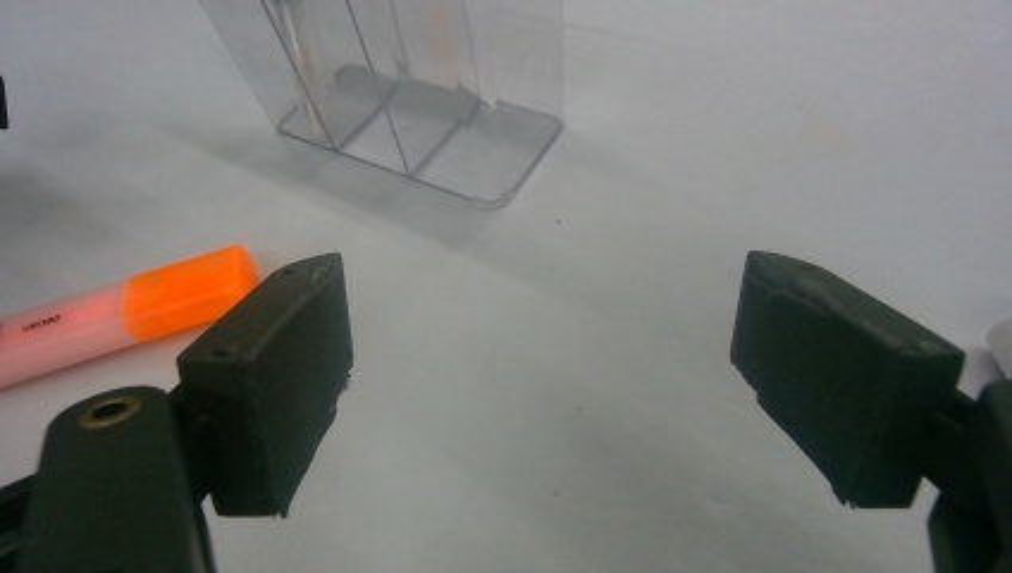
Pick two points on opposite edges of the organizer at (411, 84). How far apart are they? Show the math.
True span: about 13.1 cm
Edge pixels: (261, 102), (562, 102)
Span in the image = 562 - 261 = 301 px
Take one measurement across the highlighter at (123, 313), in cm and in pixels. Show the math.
True span: about 2.2 cm
Edge pixels: (114, 284), (133, 343)
Span in the image = sqrt((133 - 114)^2 + (343 - 284)^2) = 62 px
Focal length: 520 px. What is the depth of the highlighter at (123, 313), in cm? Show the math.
Depth = focal length * true span / span in the image = 520 * 2.2 / 62 = 18.5 cm
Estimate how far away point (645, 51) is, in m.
0.249
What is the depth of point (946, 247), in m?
0.170
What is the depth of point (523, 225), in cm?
19.4
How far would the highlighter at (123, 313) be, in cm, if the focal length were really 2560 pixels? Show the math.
Depth = focal length * true span / span in the image = 2560 * 2.2 / 62 = 90.8 cm
